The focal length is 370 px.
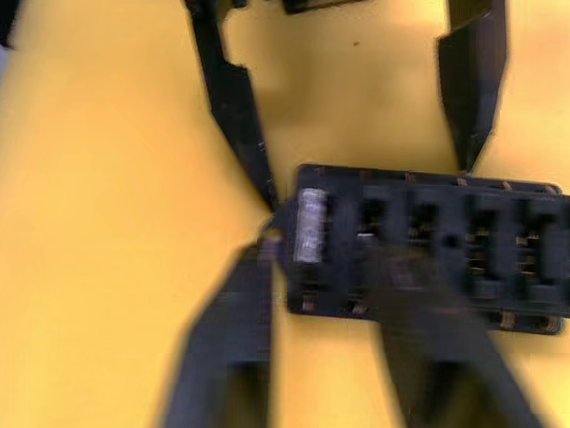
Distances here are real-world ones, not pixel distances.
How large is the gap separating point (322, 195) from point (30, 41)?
0.539 ft

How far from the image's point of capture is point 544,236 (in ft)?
0.37

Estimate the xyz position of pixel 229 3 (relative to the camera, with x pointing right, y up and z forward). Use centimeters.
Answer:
(-1.9, 7.3, 12.8)

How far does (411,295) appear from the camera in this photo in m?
0.07

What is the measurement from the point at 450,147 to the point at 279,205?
0.234 feet

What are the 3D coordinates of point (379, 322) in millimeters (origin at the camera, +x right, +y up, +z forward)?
(21, -24, 81)

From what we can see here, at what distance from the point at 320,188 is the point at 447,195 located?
0.133 feet

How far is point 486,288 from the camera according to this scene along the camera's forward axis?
0.364 feet

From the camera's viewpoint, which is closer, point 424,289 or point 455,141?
point 424,289

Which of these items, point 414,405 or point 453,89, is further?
point 453,89

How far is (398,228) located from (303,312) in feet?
0.13

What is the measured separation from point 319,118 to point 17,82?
0.463 ft

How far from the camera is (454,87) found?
128mm

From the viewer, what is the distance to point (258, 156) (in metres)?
0.13

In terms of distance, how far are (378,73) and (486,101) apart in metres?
0.05

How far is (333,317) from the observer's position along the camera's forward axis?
117mm

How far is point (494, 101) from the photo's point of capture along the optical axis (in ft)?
0.40

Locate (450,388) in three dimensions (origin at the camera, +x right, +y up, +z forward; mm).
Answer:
(27, -29, 60)

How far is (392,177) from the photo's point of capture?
13.0 cm

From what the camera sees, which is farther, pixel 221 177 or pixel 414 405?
pixel 221 177

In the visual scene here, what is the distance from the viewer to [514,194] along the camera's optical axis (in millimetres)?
117
